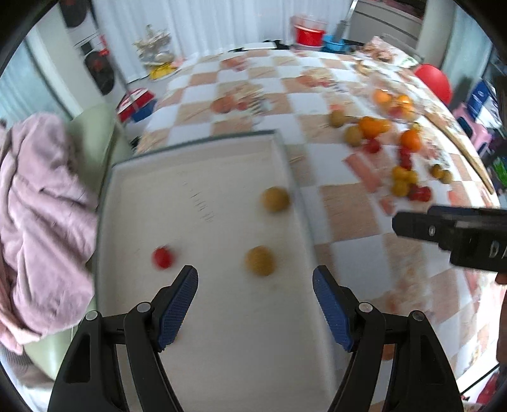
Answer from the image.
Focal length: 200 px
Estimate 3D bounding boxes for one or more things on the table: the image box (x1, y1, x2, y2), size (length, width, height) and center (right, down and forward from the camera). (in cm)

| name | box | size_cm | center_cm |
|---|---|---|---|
| yellow fruit | [391, 180, 410, 197] | [2.3, 1.8, 1.7] | [18.0, -2.2, 19.2] |

